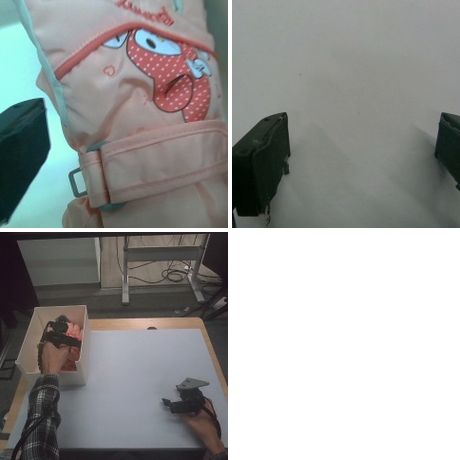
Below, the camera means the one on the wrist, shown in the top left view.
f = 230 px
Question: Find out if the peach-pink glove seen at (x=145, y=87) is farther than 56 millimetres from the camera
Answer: yes

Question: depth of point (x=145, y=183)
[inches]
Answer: about 3.1 inches

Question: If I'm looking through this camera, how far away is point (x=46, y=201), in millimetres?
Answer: about 176 millimetres

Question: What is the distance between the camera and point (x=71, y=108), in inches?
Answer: about 3.7 inches

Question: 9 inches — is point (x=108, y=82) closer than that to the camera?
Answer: yes

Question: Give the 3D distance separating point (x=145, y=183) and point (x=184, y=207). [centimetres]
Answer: about 1.7 centimetres

